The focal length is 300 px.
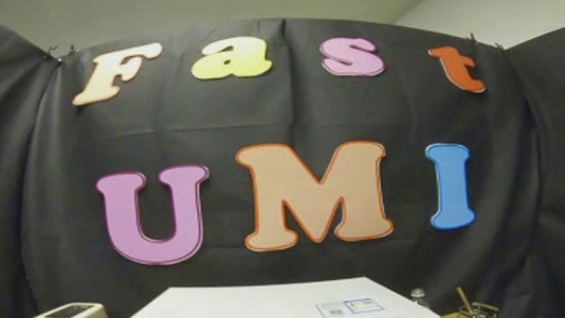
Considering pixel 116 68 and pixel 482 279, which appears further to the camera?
pixel 116 68

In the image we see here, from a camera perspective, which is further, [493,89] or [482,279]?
[493,89]

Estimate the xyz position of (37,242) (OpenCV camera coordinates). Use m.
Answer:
(-0.673, 0.208, 0.575)

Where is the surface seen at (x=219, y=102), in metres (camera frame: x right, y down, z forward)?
(-0.148, -0.157, 0.692)

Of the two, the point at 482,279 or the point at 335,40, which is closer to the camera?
the point at 482,279

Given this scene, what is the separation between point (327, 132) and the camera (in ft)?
2.222

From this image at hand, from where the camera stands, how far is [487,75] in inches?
28.05

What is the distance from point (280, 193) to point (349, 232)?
18.7cm

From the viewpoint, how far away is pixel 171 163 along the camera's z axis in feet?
2.153

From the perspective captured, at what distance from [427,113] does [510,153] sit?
0.850ft

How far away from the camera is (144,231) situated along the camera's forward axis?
618mm

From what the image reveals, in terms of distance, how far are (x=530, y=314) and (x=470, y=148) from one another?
0.533 meters

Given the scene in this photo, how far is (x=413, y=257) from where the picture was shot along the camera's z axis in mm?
638

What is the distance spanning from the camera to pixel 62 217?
604 mm

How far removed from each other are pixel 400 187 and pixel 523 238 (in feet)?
1.279

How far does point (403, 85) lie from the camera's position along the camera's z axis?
72.7cm

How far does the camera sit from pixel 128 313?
0.566 metres

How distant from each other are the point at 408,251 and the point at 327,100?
45.8 cm

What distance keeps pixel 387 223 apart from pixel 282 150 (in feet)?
1.019

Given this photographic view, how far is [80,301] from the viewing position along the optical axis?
0.555 meters

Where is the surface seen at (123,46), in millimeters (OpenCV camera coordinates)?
(-446, -393, 715)
